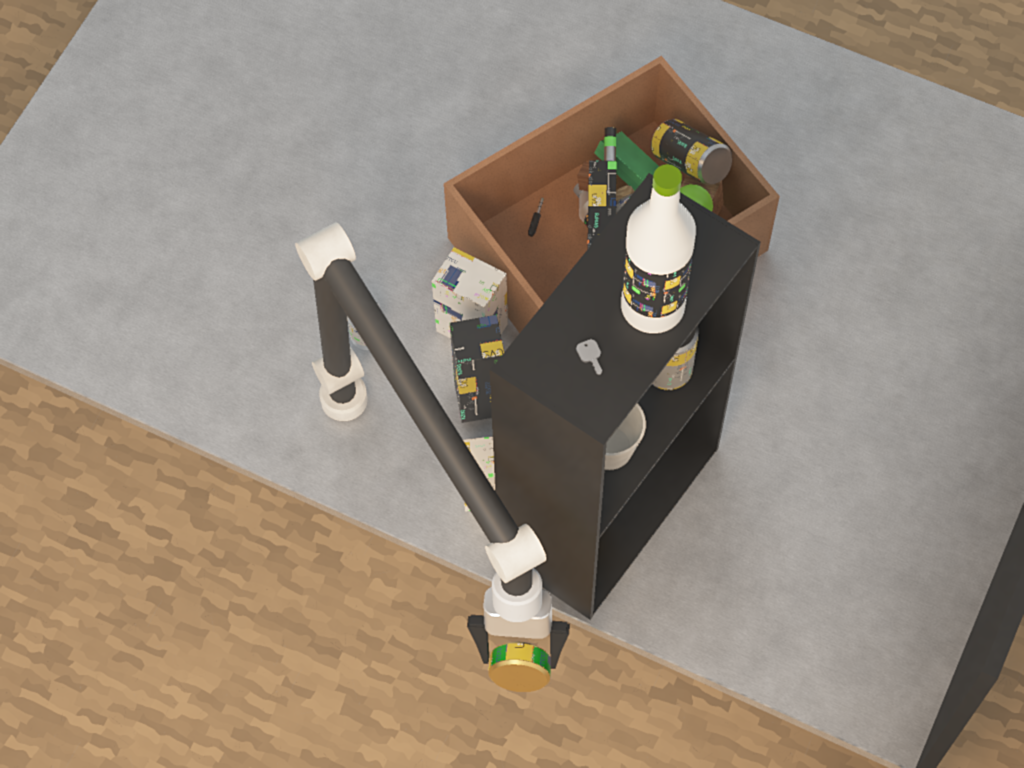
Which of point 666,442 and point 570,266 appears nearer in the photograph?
point 666,442

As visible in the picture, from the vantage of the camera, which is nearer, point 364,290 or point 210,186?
point 364,290

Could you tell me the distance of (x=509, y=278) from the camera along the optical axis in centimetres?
308.9

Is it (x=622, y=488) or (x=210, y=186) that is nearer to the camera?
(x=622, y=488)

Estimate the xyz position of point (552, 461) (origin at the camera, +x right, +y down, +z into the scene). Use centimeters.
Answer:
(5.0, 9.6, 258.6)

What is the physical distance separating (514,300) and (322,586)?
0.810 meters

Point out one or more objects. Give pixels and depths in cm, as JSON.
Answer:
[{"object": "key", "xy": [590, 354], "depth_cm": 247.5}, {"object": "battery", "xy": [610, 144], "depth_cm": 321.2}]

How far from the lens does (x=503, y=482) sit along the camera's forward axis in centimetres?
277.1

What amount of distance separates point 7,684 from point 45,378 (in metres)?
0.702

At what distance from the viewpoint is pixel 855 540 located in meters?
3.063

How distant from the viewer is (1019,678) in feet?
11.837

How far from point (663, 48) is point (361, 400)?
0.798 meters

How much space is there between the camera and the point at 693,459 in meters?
3.112

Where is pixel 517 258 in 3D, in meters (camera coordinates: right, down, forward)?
(0.009, -0.195, 3.259)

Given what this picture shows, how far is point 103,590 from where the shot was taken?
12.108 ft

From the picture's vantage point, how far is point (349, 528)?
3.735 metres

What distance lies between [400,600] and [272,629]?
22.8cm

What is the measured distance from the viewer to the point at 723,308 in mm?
2731
